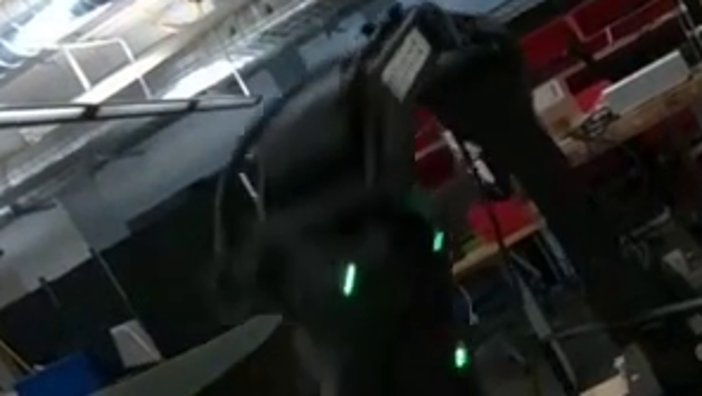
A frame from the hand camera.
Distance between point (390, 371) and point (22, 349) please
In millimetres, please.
Roughly 5196 millimetres.
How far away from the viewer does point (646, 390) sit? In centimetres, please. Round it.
The depth is 73 centimetres.
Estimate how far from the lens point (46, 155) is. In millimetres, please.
I'd say 5385 millimetres.
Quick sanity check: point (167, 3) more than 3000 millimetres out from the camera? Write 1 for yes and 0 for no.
1
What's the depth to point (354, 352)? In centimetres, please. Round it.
Roughly 30 centimetres from the viewpoint.
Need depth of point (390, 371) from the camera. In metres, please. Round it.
I'd estimate 0.32 metres.
